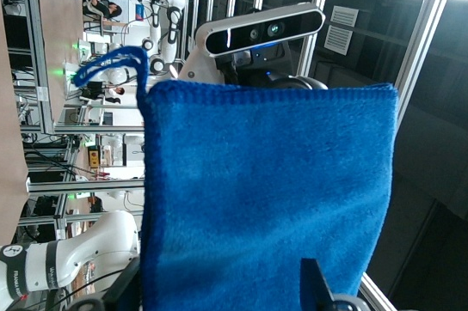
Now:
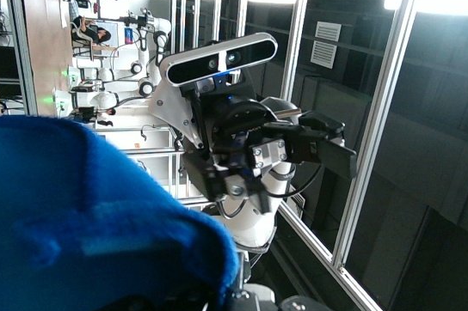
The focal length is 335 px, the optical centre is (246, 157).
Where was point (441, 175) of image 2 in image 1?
[452, 169]
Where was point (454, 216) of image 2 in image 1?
[462, 210]
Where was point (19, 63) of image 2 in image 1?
[30, 32]
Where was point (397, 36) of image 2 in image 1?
[426, 19]
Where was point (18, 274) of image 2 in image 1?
moved
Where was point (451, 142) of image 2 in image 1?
[465, 135]
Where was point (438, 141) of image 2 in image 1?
[451, 134]
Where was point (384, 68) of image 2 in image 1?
[410, 53]
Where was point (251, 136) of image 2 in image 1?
moved
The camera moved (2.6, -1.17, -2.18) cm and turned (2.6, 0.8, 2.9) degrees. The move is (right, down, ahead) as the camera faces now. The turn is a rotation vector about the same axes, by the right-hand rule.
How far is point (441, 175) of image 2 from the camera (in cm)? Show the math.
In image 1: (452, 169)
Lens distortion: small
With the camera's turn undone = (452, 169) rotated by (-2.6, -0.8, -2.9) degrees = (447, 174)
Disparity in x = 447 - 441 = 6 px, too small to triangulate
Depth ~ 244.4 cm
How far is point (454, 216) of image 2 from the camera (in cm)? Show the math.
In image 1: (462, 210)
Lens distortion: small
With the camera's turn undone = (462, 210) rotated by (-2.6, -0.8, -2.9) degrees = (460, 214)
Disparity in x = 460 - 454 = 6 px, too small to triangulate
Depth ~ 237.2 cm
